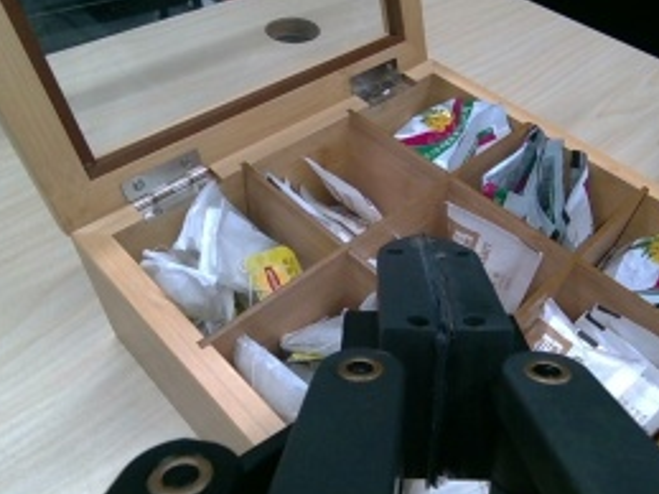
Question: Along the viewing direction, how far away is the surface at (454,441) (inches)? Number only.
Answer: 3.3

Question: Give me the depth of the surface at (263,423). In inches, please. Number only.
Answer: 7.1

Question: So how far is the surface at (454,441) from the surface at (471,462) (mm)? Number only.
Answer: 4

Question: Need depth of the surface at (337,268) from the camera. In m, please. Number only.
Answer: 0.233

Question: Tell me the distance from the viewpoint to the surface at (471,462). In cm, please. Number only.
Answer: 8.4

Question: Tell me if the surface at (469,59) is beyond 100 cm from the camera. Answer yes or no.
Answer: No

